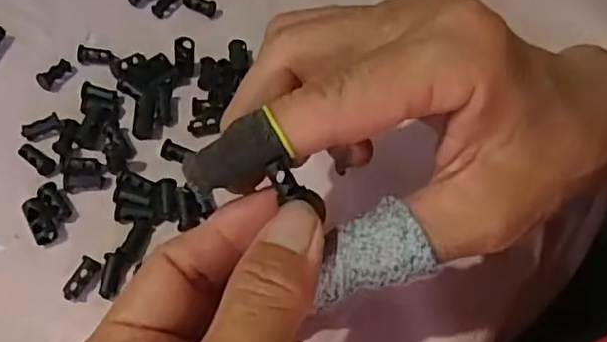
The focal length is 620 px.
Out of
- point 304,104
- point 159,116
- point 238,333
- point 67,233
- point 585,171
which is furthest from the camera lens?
point 159,116

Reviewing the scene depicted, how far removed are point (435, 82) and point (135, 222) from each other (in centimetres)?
13.3

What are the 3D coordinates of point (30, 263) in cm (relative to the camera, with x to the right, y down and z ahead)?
(-10.7, 3.6, 23.7)

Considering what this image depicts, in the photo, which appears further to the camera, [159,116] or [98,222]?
[159,116]

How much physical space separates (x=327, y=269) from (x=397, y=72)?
5.9 cm

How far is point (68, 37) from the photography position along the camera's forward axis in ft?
0.977

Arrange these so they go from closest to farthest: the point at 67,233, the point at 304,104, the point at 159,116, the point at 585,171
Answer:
the point at 304,104
the point at 585,171
the point at 67,233
the point at 159,116

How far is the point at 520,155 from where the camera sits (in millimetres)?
191

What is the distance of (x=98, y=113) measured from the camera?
0.885ft

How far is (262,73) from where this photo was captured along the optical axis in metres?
0.193

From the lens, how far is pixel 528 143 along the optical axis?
19.1 centimetres

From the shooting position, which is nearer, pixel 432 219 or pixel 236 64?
pixel 432 219

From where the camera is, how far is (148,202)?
0.251 meters

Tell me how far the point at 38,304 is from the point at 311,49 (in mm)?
140

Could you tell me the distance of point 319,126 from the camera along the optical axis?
176mm

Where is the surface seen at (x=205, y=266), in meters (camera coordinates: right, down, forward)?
(-0.029, 0.028, 0.184)

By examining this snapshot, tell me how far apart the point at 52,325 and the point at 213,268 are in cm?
8.2

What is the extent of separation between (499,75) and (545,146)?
0.101 feet

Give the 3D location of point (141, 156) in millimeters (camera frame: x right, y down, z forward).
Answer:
(-71, -7, 267)

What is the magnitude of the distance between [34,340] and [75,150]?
8.4 centimetres

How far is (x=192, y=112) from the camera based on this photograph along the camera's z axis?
0.278 metres

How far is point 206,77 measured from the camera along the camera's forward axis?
28.8 centimetres

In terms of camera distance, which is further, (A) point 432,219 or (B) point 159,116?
(B) point 159,116
